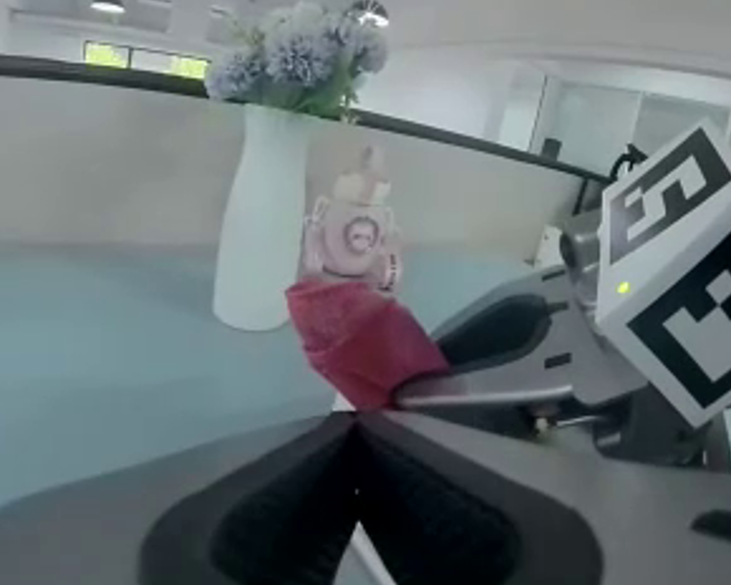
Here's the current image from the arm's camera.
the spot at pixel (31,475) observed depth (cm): 19.4
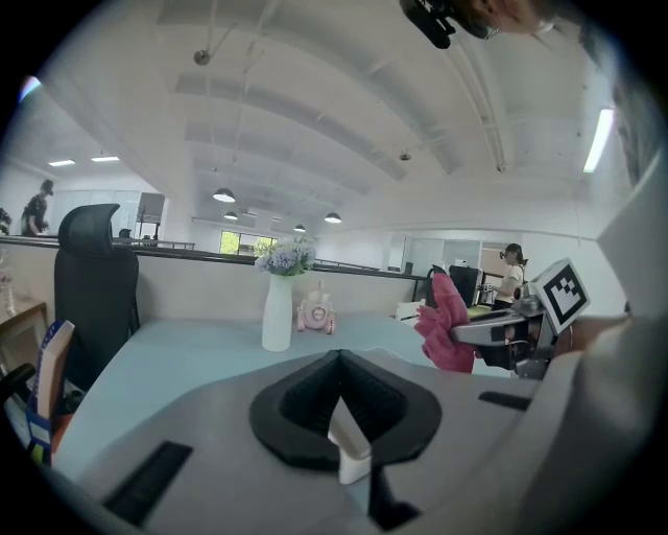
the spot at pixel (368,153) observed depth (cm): 307.2
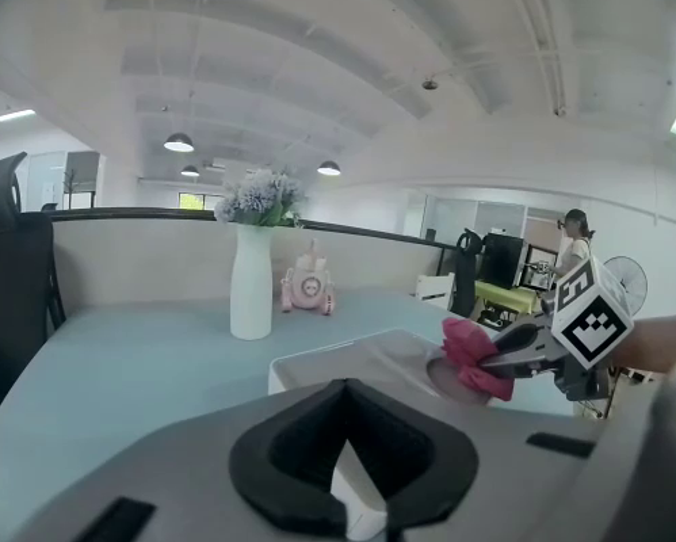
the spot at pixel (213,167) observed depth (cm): 487.8
